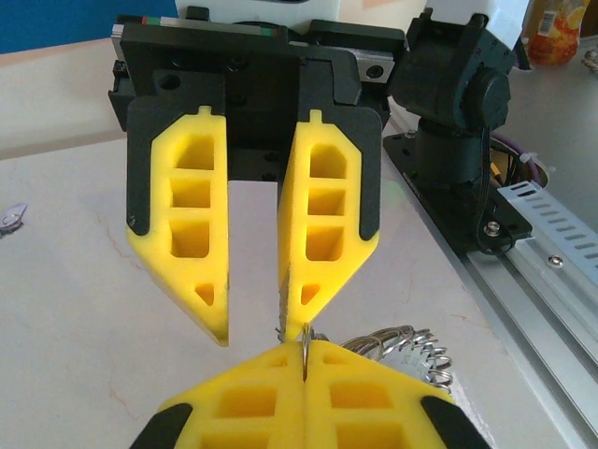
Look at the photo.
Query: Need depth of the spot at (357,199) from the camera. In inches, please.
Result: roughly 4.2 inches
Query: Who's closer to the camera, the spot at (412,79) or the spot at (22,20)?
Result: the spot at (412,79)
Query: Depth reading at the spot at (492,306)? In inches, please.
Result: roughly 10.5 inches
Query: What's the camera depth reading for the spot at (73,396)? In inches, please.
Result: roughly 9.8 inches
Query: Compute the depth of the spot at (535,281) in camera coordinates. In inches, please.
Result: roughly 11.0 inches
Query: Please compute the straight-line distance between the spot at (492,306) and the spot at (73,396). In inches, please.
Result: roughly 11.9 inches
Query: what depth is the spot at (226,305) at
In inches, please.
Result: roughly 3.9 inches
